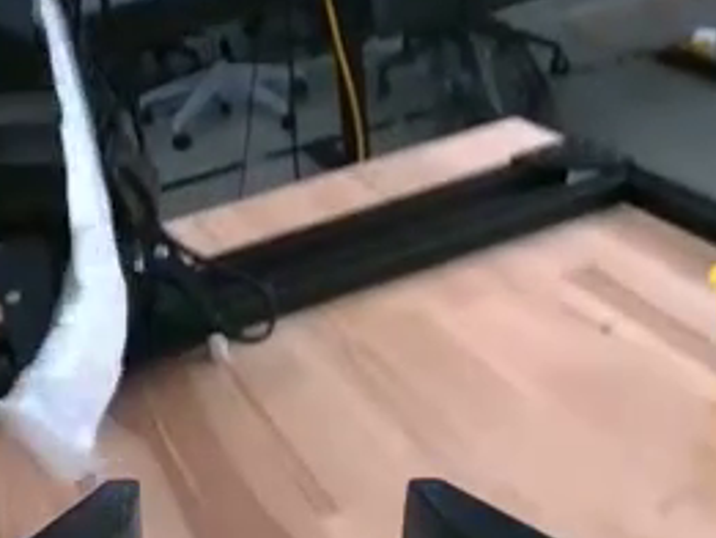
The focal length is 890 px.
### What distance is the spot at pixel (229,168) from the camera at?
293.3 cm

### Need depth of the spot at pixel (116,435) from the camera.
47.4 cm

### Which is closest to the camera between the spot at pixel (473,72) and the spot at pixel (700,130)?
The spot at pixel (473,72)

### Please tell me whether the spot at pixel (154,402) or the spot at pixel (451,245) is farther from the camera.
The spot at pixel (451,245)

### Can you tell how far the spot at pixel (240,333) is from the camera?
55.2 cm

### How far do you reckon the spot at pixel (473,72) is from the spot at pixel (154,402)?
192.3 cm

